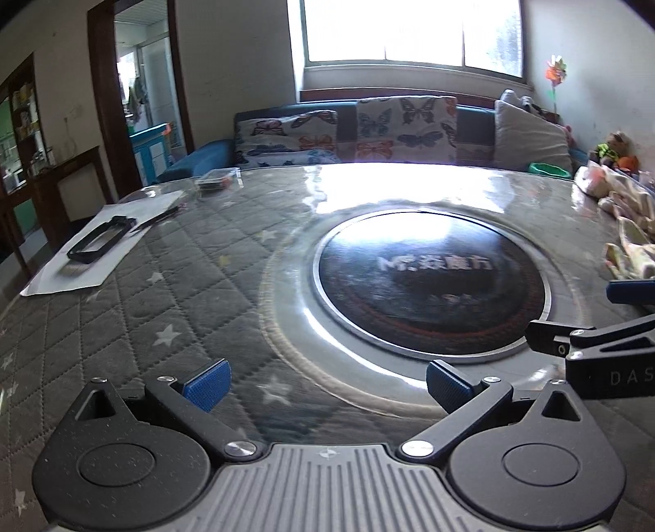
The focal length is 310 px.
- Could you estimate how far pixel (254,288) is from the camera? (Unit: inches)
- 10 in
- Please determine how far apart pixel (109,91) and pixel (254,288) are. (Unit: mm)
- 2639 mm
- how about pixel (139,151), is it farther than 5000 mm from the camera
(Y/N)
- N
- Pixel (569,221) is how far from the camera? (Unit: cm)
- 34 cm
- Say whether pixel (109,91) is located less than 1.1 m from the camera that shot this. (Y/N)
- N
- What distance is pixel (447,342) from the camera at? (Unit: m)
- 0.20 m
